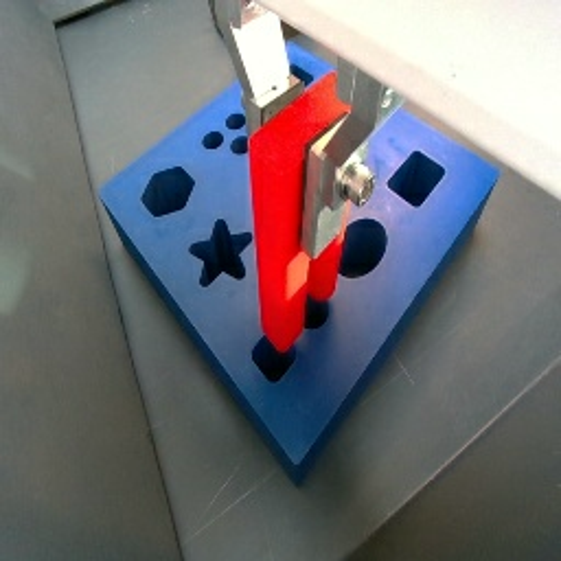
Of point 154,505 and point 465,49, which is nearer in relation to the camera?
point 465,49

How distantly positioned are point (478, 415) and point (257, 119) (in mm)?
212

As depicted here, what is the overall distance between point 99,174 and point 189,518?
11.13 inches

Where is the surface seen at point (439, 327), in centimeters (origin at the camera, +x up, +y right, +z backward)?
(-2.6, 12.7, -26.3)

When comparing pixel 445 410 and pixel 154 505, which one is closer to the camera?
pixel 154 505

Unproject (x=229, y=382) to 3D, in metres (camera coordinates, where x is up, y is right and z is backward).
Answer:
(-0.048, -0.029, -0.221)

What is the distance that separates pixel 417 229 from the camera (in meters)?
0.243

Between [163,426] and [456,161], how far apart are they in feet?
0.886

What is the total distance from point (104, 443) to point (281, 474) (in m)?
0.113

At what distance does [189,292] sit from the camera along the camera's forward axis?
0.761 feet

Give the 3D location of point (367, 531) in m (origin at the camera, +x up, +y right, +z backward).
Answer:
(-0.113, 0.057, -0.207)

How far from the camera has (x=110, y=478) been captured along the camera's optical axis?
7.94 inches

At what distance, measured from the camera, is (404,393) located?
0.797 feet

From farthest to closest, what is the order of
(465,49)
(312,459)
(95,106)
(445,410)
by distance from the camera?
(95,106)
(445,410)
(312,459)
(465,49)

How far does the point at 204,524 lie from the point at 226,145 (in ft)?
0.716

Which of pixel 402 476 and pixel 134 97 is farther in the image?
pixel 134 97

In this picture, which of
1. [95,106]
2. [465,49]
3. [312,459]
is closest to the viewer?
[465,49]

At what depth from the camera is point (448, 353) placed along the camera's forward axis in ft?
0.831

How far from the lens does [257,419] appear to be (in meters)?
0.204

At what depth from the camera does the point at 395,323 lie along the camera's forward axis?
0.212m

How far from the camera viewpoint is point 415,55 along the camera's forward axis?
6.8cm

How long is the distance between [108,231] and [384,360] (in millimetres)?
265

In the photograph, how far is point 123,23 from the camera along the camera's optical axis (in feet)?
1.672
